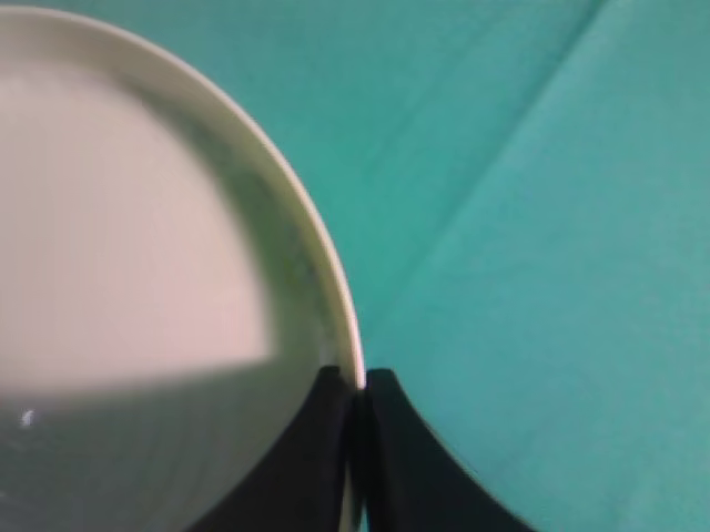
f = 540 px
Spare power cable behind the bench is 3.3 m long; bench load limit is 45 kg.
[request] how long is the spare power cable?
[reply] 3.3 m
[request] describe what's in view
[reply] A round, pale dish-like object with a raised rim fills the left side, partly in shadow. It's on a teal cloth-like surface with a faint crease. Two dark gripper fingers come in from the bottom, at the rim.
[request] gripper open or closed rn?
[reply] Closed, or nearly so
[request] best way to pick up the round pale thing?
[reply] Pinch the rim and keep it level
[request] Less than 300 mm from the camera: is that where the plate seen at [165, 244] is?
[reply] yes
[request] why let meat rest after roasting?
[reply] Resting helps the meat hold on to its juices when you cut it.
